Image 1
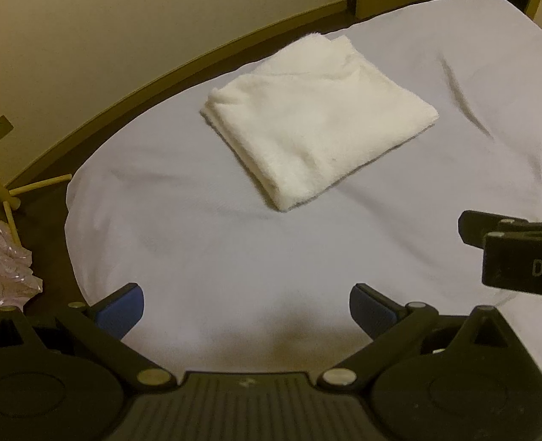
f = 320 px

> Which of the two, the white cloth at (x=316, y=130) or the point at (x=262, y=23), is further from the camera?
The point at (x=262, y=23).
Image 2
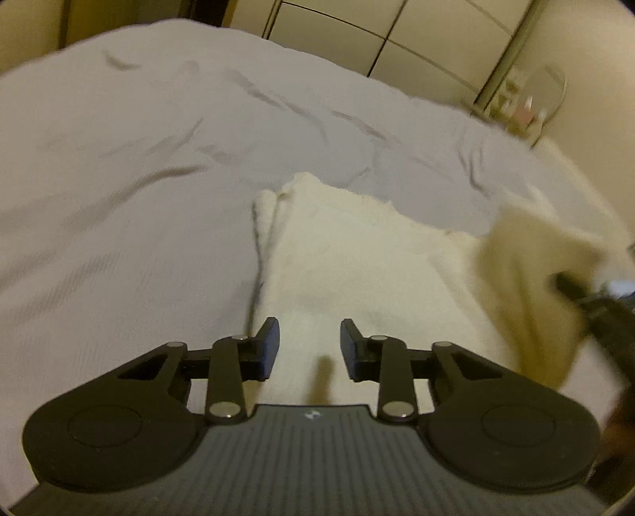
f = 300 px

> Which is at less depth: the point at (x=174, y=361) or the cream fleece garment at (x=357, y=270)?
The point at (x=174, y=361).
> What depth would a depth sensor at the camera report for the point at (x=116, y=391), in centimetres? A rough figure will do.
6 cm.
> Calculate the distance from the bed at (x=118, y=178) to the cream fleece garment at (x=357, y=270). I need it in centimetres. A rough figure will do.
26 cm.
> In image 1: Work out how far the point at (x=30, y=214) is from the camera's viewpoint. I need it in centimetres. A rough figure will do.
99 cm.
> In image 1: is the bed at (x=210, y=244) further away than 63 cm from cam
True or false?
False.
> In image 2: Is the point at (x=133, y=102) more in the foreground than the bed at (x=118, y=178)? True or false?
False.
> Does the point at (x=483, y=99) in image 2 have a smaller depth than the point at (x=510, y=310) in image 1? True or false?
False.
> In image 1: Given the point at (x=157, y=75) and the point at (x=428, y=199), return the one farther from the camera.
The point at (x=157, y=75).
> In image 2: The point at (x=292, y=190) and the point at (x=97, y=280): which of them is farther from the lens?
The point at (x=292, y=190).
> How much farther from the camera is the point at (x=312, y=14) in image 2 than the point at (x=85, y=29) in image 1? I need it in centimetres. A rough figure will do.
65 cm.
